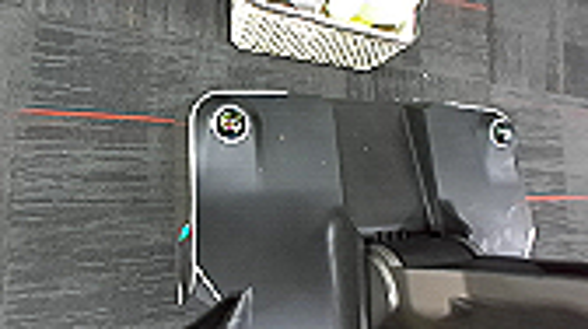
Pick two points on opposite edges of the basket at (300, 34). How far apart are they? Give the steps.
Real size ≈ 39.6 cm
Edge pixels: (233, 28), (411, 44)
Size in pixels = √((411 - 233)² + (44 - 28)²) = 179 px
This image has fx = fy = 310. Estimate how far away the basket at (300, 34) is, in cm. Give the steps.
Depth = focal length · real size / size in pixels = 310 · 39.6 / 179 = 68.6 cm
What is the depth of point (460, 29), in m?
0.996
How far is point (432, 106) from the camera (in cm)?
59.5
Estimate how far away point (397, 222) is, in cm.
54.5
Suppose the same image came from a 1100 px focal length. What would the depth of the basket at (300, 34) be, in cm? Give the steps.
Depth = focal length · real size / size in pixels = 1100 · 39.6 / 179 = 243.4 cm
